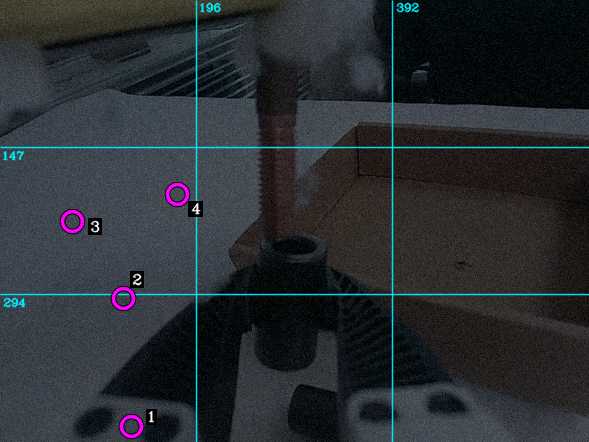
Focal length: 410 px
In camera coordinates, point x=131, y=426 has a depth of seven centimetres.
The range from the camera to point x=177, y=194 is thirty-five centimetres.
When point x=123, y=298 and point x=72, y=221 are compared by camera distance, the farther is point x=72, y=221.
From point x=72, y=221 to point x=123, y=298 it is thirteen centimetres.
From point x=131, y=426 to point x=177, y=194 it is thirty centimetres.
